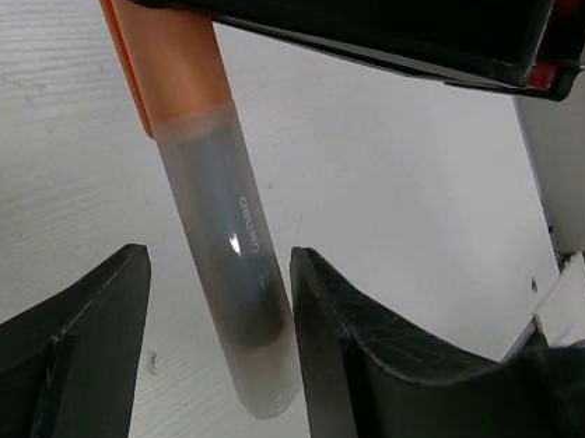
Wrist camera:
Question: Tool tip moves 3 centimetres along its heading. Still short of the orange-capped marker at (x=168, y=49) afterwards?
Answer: No

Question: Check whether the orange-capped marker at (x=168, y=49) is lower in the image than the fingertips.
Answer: No

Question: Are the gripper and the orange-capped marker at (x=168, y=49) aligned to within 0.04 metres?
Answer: No

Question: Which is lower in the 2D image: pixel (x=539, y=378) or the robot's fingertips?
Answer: Pixel (x=539, y=378)

